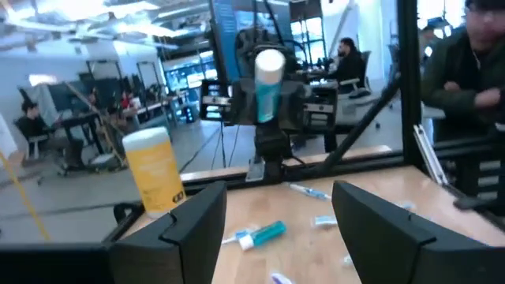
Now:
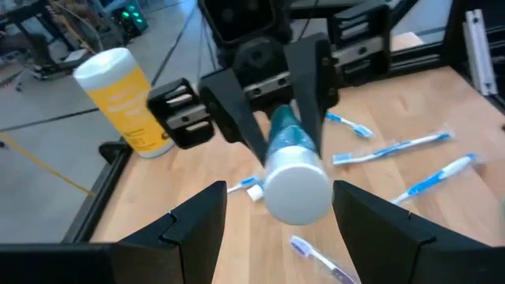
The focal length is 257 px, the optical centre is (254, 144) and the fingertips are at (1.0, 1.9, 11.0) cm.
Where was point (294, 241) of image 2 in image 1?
[275, 276]
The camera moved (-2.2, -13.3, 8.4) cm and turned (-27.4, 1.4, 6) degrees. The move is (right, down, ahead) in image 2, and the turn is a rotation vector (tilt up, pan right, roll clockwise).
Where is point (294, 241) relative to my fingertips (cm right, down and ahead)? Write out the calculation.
In image 1: (275, 276)
Lens distortion: small
With the camera's turn undone = (275, 276) rotated by (27.4, -1.4, -6) degrees = (273, 141)
Shift in y = 141 − 241 = -100 px
Pixels from centre = 141 − 144 = -3 px
Depth = (focal length × move down − pixels from centre × move ahead) ÷ shift = (257 × (-13.3) − (-3) × 8.4) ÷ (-100) = (-3418.1 − (-25.2)) ÷ (-100) = -3392.9 ÷ (-100) = 33.9 cm
Right of the camera = (x − centre x) × depth ÷ focal length = (294 − 254) × 33.9 ÷ 257 = 5.3 cm
Down from the camera = (y − centre y) × depth ÷ focal length = (241 − 144) × 33.9 ÷ 257 = 12.8 cm
Offset = (right, down, depth) − fingertips = (5.3, 12.8, 33.9) − (1.0, 1.9, 11.0) = (4.3, 10.9, 22.9) cm
If I closed now, would that point be between the fingertips? no
